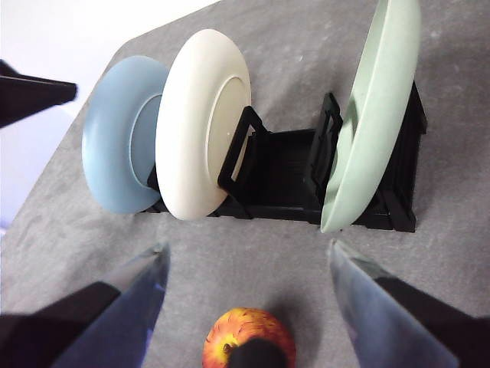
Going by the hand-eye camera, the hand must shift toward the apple down.
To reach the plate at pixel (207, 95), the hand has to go left.
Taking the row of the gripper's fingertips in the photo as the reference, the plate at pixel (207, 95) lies above it.
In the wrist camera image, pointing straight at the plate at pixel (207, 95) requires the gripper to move up.
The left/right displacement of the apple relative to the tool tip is 9 mm left.
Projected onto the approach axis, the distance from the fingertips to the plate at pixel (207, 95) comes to 202 mm.
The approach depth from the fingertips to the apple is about 113 mm.
